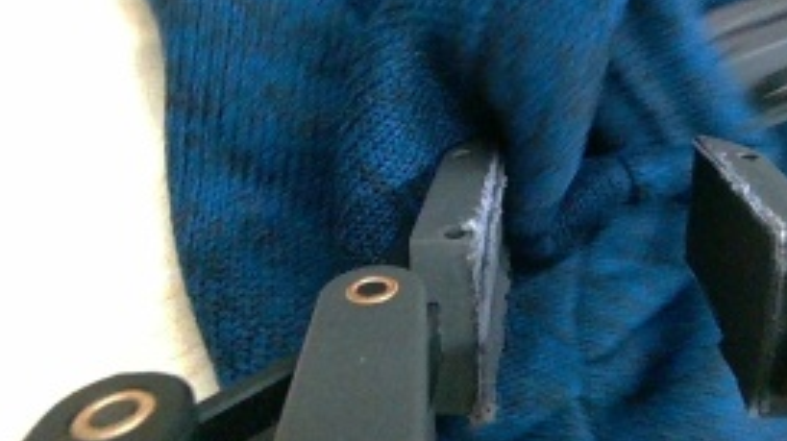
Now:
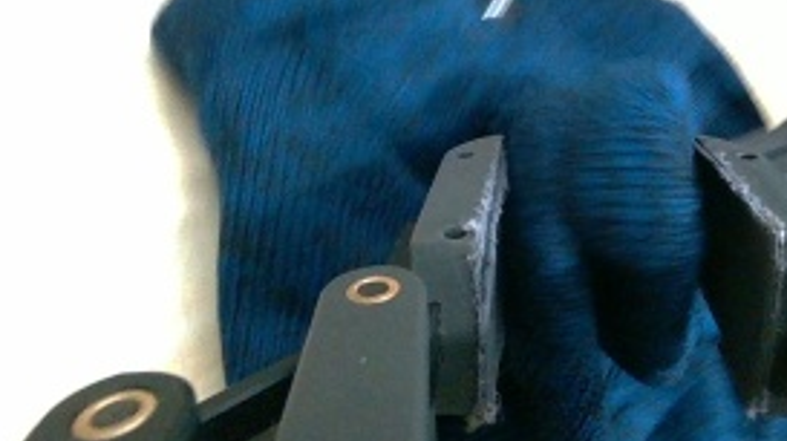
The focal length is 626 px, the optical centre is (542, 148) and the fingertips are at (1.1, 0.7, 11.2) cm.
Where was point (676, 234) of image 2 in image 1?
[730, 97]
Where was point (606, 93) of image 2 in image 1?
out of view
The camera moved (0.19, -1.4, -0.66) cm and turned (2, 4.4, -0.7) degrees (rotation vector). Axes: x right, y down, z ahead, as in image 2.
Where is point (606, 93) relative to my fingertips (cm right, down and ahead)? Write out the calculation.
Match in image 1: out of view, so can't triangulate
Depth ~ 10.0 cm
Right of the camera = (x - centre x) * depth / focal length = (606 - 542) * 10.0 / 626 = 1.0 cm
Down from the camera = (y - centre y) * depth / focal length = (93 - 148) * 10.0 / 626 = -0.9 cm
Offset = (right, down, depth) - fingertips = (1.0, -0.9, 10.0) - (1.1, 0.7, 11.2) = (-0.1, -1.6, -1.2) cm
Would closing now pinch that exact spot? no
